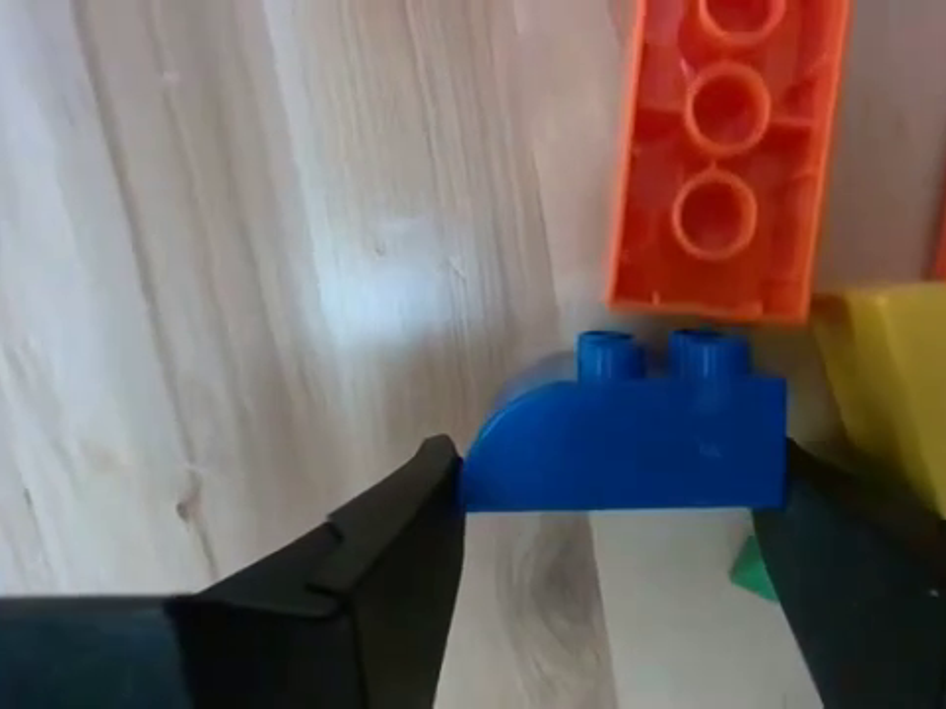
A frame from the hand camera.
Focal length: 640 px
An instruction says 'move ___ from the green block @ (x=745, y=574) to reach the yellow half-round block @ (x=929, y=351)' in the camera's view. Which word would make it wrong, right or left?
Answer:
Left
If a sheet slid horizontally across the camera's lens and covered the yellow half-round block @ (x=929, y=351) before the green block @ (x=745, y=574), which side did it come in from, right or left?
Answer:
Right
